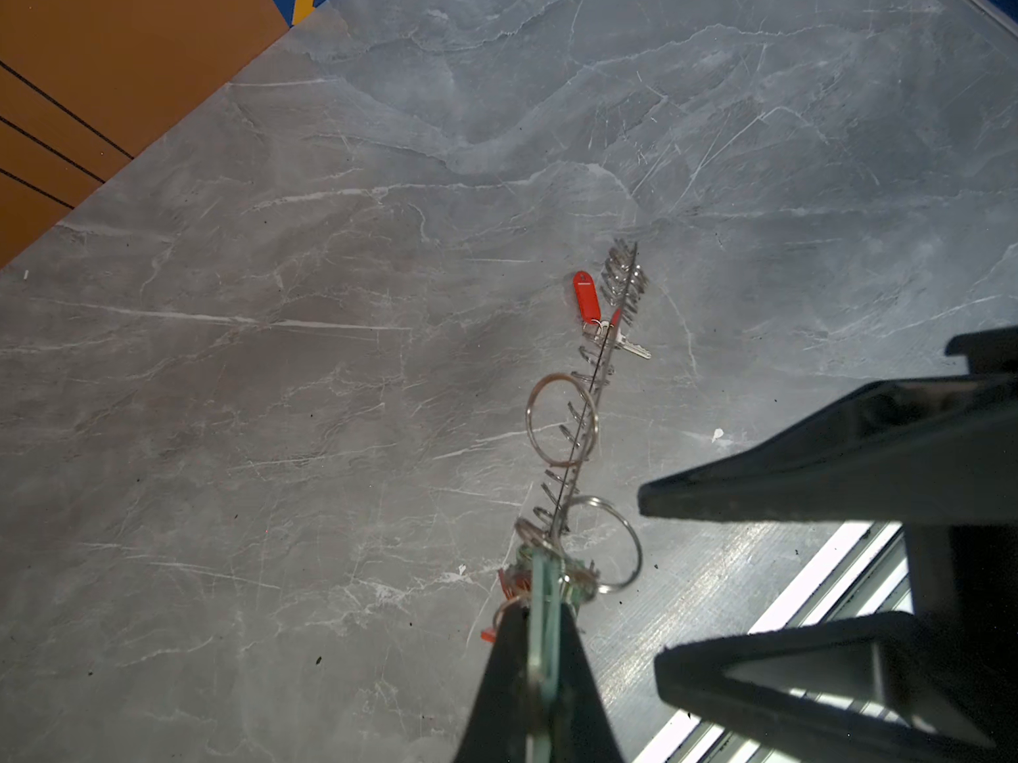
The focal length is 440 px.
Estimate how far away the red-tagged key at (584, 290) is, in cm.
38.9
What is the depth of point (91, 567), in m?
0.387
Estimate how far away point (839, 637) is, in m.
0.115
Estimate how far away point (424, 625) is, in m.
0.373
